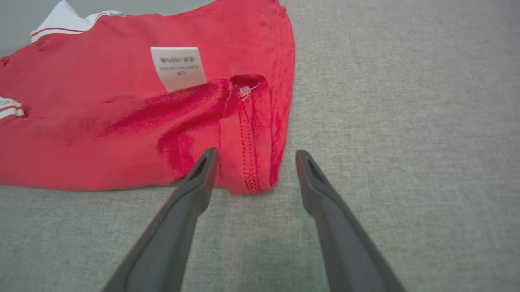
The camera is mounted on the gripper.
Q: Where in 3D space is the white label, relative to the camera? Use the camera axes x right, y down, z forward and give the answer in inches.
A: -1.8, -1.8, 4.2
